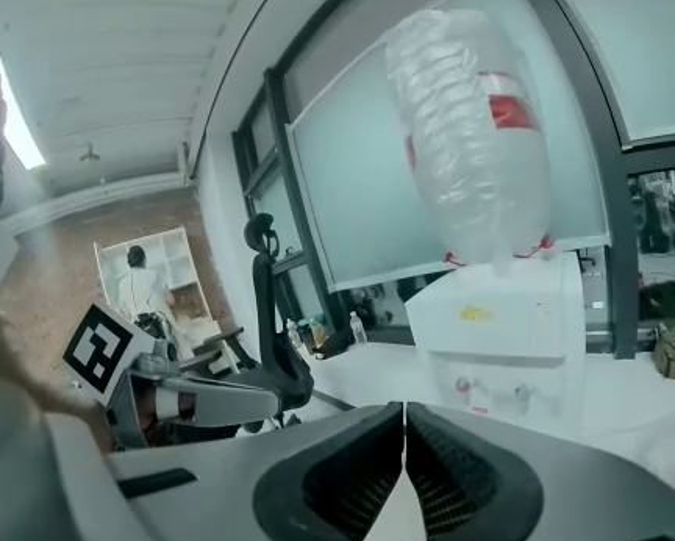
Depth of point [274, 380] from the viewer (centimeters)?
94.6 centimeters.
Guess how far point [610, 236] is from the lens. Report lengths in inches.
17.2 inches.
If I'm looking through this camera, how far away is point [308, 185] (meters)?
1.691 meters.
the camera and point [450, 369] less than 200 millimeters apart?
No.
